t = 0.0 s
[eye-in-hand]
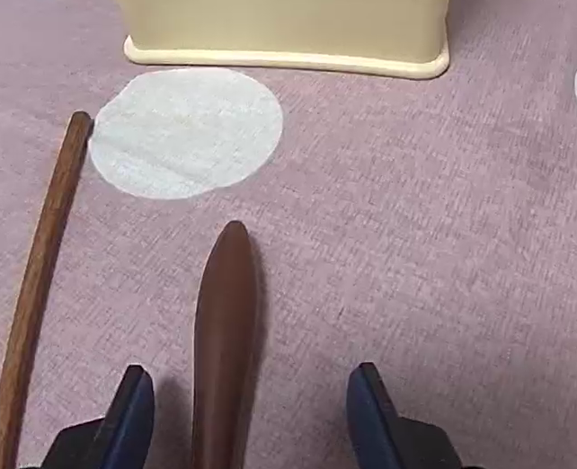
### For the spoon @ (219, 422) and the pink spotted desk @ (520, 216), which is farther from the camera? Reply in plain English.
In this photo, of the spoon @ (219, 422) and the pink spotted desk @ (520, 216), the more distant one is the pink spotted desk.

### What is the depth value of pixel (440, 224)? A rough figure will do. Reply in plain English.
Judging by eye, pixel (440, 224) is 16 cm from the camera.

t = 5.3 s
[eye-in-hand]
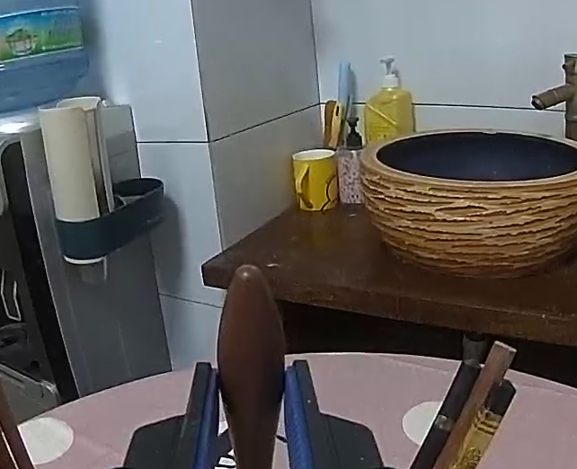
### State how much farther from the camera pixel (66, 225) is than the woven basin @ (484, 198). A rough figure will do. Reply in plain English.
The extra depth of pixel (66, 225) over the woven basin @ (484, 198) is 10 cm.

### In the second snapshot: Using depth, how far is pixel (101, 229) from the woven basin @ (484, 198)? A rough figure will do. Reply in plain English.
A straight line from pixel (101, 229) to the woven basin @ (484, 198) would be 53 cm long.

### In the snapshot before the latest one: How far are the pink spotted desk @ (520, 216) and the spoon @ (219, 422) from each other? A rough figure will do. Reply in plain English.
The pink spotted desk @ (520, 216) and the spoon @ (219, 422) are 11 cm apart.

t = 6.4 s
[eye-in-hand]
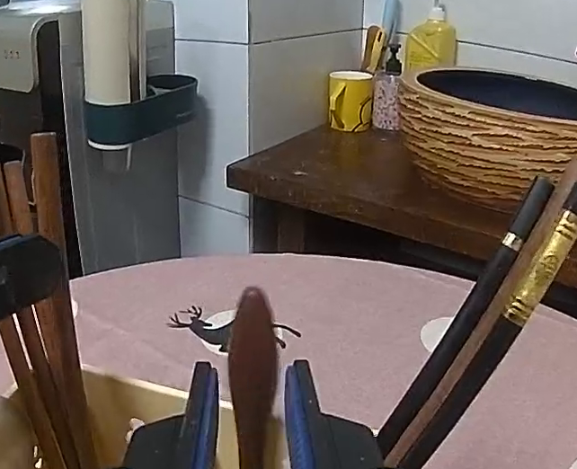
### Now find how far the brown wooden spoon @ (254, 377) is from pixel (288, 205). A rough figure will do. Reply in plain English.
From pixel (288, 205) to the brown wooden spoon @ (254, 377) it is 73 cm.

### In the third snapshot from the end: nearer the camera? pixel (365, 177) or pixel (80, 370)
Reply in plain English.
Comparing how far pixel (365, 177) and pixel (80, 370) are from the camera, the nearer is pixel (80, 370).

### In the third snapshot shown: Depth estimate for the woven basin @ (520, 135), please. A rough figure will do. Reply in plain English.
The depth at the woven basin @ (520, 135) is 63 cm.

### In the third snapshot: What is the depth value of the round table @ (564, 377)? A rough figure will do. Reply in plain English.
Looking through the camera, the round table @ (564, 377) is about 41 cm away.

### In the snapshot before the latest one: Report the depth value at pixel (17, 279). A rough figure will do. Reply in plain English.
Relative to the camera, pixel (17, 279) sits at a depth of 78 cm.

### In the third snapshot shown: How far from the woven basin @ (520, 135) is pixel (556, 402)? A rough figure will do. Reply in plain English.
The distance of pixel (556, 402) from the woven basin @ (520, 135) is about 35 cm.

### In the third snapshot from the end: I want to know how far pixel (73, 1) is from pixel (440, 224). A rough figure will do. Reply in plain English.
From pixel (73, 1) to pixel (440, 224) it is 22 cm.

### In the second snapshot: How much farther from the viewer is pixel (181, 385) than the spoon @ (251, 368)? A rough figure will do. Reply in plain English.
Pixel (181, 385) is farther from the camera than the spoon @ (251, 368) by 44 cm.

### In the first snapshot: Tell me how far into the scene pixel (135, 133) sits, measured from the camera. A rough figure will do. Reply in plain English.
Pixel (135, 133) appears at a camera distance of 19 cm.

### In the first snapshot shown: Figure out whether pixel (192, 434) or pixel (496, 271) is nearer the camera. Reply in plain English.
Measured from the camera, the closer of pixel (496, 271) and pixel (192, 434) is pixel (192, 434).

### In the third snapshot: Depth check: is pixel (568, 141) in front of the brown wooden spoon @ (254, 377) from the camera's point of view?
Nope

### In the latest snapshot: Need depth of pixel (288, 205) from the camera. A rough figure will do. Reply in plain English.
The distance from the camera to pixel (288, 205) is 85 cm.

